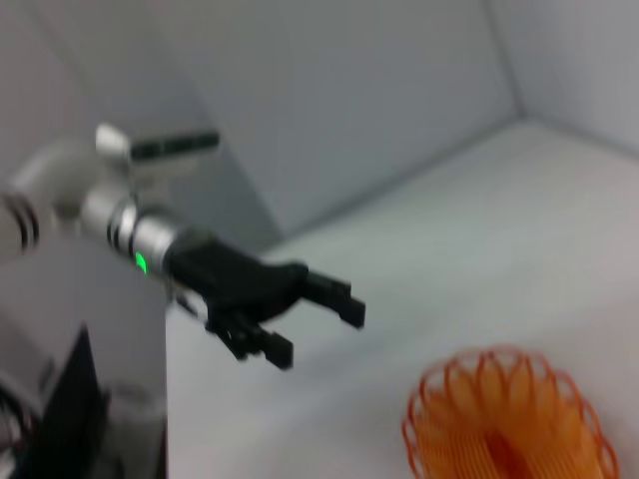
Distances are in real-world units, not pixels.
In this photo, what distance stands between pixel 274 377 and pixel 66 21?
33.97 inches

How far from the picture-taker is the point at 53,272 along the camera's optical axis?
4.606 feet

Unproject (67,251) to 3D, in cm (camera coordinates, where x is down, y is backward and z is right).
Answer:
(2.5, -138.0, -58.6)

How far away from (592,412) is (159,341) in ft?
4.126

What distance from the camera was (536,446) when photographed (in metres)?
0.440

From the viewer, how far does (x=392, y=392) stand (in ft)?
1.929

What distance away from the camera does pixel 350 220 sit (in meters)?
0.929

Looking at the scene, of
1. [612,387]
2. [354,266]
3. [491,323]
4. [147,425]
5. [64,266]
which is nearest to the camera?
[612,387]

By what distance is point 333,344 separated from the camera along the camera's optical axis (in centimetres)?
69.0

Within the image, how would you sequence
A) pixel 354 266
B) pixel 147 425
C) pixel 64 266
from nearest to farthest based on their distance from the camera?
pixel 354 266 < pixel 147 425 < pixel 64 266

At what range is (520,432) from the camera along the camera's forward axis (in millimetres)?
454

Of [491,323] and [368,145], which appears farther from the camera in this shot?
[368,145]

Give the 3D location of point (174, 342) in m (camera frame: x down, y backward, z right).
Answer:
(0.144, -0.854, -0.214)

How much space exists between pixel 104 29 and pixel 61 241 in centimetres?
48.5

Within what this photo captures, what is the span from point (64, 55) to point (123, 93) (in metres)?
0.126

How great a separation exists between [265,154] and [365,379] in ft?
1.328

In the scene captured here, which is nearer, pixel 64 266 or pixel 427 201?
pixel 427 201

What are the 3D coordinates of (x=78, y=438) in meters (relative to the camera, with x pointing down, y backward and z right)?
(0.331, -1.020, -0.414)

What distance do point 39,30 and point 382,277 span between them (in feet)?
2.819

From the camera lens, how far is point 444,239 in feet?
2.508

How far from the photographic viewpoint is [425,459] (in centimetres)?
46.7

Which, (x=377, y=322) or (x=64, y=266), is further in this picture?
(x=64, y=266)

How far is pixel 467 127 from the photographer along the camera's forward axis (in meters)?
0.959
